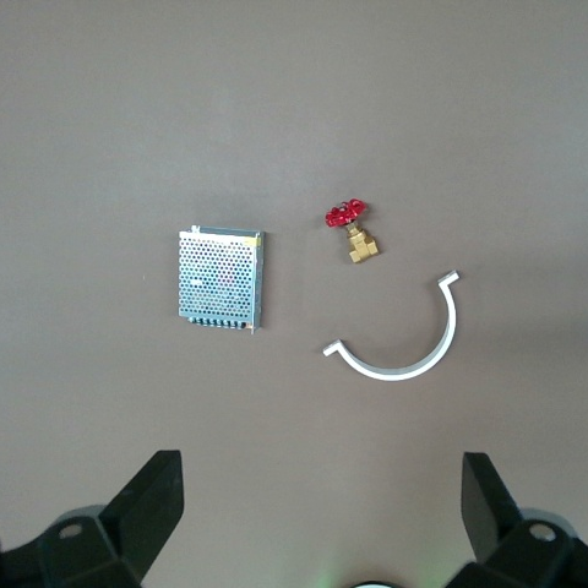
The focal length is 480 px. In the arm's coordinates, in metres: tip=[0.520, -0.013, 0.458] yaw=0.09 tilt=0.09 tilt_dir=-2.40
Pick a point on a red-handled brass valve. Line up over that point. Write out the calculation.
Red-handled brass valve: at (343, 214)
Spot straight below the gripper: (370, 294)
Gap right in the picture ~ -0.029 m
Gap up in the picture ~ 0.102 m
Picture right, in the arm's axes = (cos(yaw), sin(yaw)) = (cos(0.09), sin(0.09)) = (0.996, 0.090)
Picture up, in the arm's axes = (-sin(yaw), cos(yaw)) = (-0.090, 0.996)
Move = gap right * picture right + gap up * picture up = -0.029 * (0.996, 0.090) + 0.102 * (-0.090, 0.996) = (-0.038, 0.099) m
Goal = tip + move = (0.520, -0.013) + (-0.038, 0.099) = (0.482, 0.086) m
Distance to move = sqrt((-0.038)**2 + 0.099**2) = 0.106 m
Already lined up (within 0.02 m)? 0.106 >= 0.02, so no
